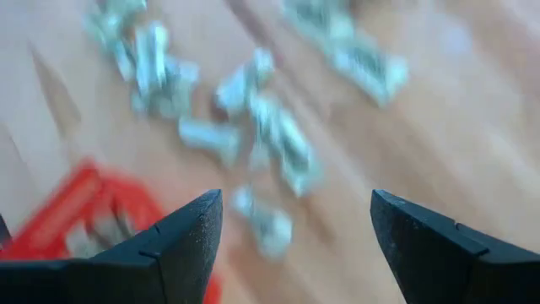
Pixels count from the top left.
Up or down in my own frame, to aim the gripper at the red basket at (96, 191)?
down

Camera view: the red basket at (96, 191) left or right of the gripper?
left

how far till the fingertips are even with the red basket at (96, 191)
approximately 10.3 cm

